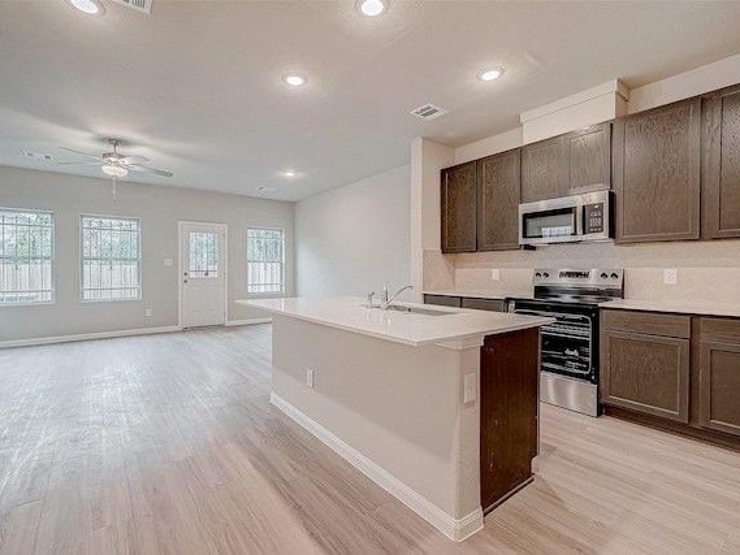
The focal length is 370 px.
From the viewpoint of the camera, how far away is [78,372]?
4.15 metres

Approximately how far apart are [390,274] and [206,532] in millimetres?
4437

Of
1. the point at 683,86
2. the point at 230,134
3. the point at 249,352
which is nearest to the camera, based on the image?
the point at 683,86

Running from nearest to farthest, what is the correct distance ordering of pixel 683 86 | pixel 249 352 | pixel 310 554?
pixel 310 554, pixel 683 86, pixel 249 352

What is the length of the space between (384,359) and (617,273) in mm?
2464

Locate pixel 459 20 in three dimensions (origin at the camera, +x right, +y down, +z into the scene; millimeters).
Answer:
(547, -1577, 2255)

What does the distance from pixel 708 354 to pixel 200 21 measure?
3839mm

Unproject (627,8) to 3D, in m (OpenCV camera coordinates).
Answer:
(1.50, -1.57, 2.16)

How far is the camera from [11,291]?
18.1 ft

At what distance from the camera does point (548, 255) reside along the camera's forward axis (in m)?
3.78

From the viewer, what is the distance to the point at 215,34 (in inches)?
92.7

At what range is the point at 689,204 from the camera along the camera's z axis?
2686 millimetres

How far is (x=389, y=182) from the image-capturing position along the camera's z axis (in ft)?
18.8

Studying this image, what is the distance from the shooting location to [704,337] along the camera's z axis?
7.97 ft

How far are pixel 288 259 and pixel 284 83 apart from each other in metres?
5.61

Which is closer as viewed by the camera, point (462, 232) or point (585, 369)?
point (585, 369)

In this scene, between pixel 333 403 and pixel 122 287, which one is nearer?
pixel 333 403

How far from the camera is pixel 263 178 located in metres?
6.20

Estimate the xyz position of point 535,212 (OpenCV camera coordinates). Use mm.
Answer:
(1580, -623, 3547)

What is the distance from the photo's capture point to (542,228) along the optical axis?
3.52 meters

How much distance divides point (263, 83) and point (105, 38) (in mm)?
1063

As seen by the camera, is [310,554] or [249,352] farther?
[249,352]

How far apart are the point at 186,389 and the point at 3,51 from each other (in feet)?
9.82
